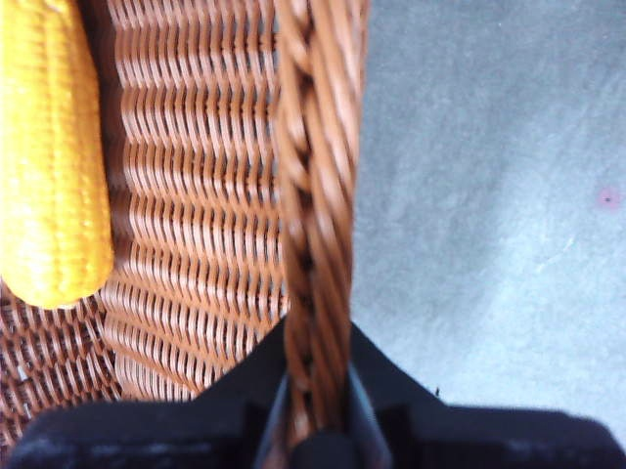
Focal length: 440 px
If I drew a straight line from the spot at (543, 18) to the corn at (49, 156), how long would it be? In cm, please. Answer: Just about 23 cm.
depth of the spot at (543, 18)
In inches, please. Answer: Close to 8 in.
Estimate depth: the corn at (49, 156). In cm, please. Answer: It's roughly 19 cm from the lens.
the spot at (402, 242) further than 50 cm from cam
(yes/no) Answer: no
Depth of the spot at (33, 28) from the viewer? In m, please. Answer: It's about 0.18 m away.
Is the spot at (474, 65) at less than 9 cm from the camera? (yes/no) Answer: no
